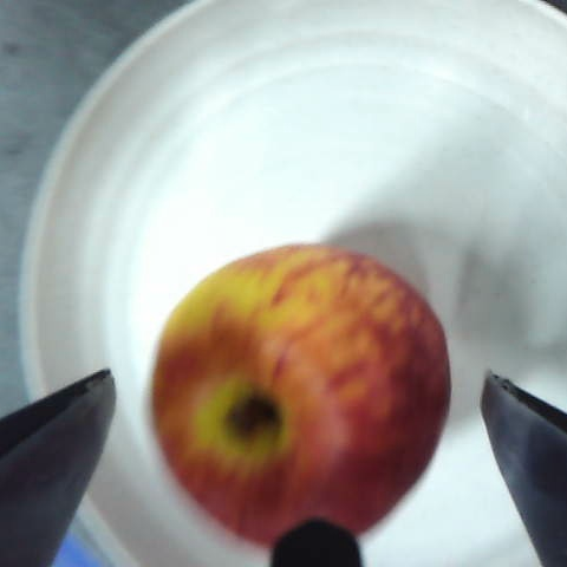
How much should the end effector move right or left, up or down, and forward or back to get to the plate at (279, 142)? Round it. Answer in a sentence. For the jaws to reach the plate at (279, 142), they need to travel 0.01 m left, 0.05 m up and 0.06 m forward.
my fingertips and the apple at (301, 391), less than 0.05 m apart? yes
